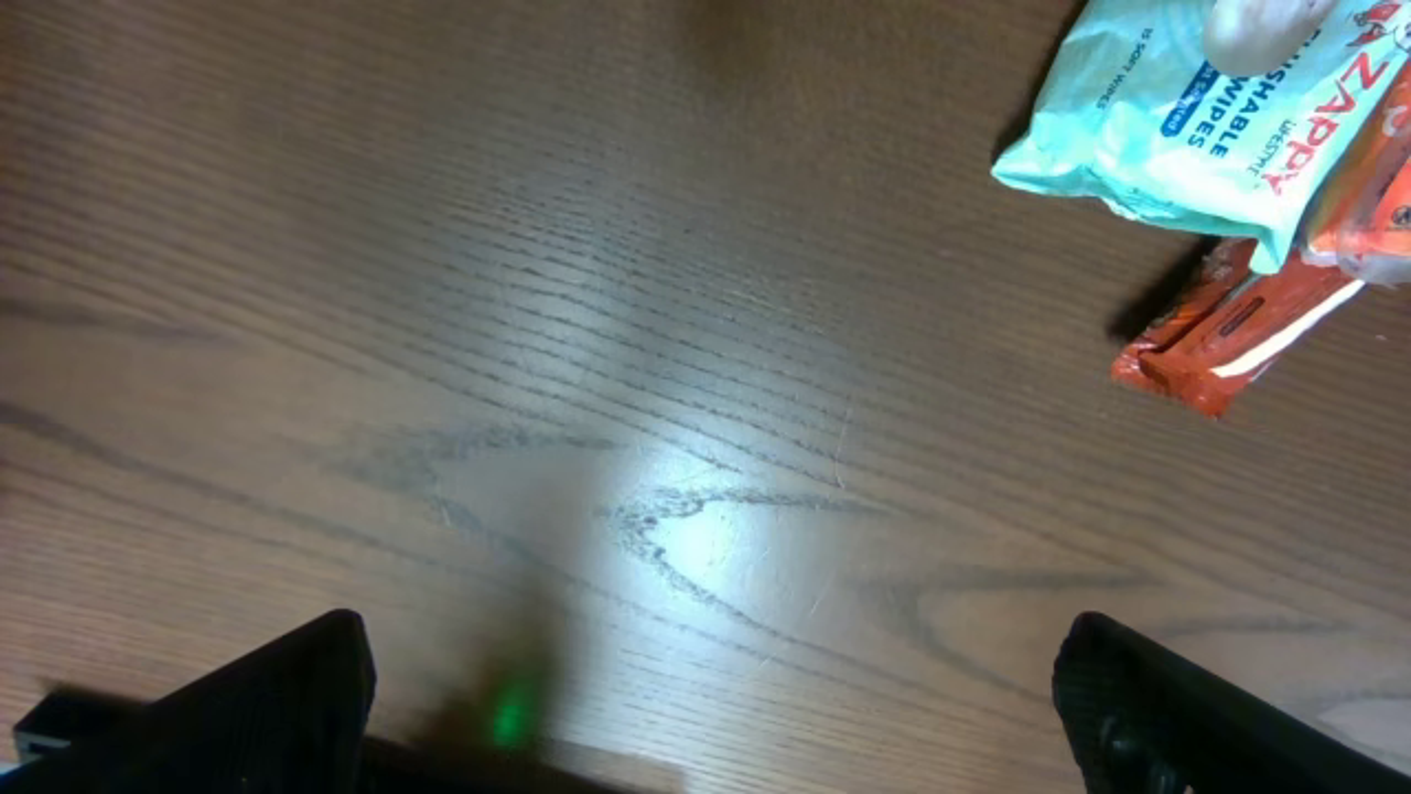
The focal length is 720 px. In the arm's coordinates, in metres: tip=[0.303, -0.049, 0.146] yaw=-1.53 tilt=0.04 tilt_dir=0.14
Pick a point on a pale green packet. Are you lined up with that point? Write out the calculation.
Pale green packet: at (1198, 146)
Spot straight below the gripper: (711, 306)
Error right in the image ≈ 0.125 m
Error up in the image ≈ 0.056 m
Image right, in the arm's axes = (cos(yaw), sin(yaw)) = (cos(-1.53), sin(-1.53)) = (0.041, -0.999)
Image up, in the arm's axes = (-sin(yaw), cos(yaw)) = (0.999, 0.041)
Move = error right × image right + error up × image up = 0.125 × (0.041, -0.999) + 0.056 × (0.999, 0.041) = (0.061, -0.123) m
New position = tip + move = (0.303, -0.049) + (0.061, -0.123) = (0.364, -0.172) m
Distance to move = √(0.061² + (-0.123)²) = 0.137 m
Lined up (within 0.02 m)? 0.137 ≥ 0.02, so no
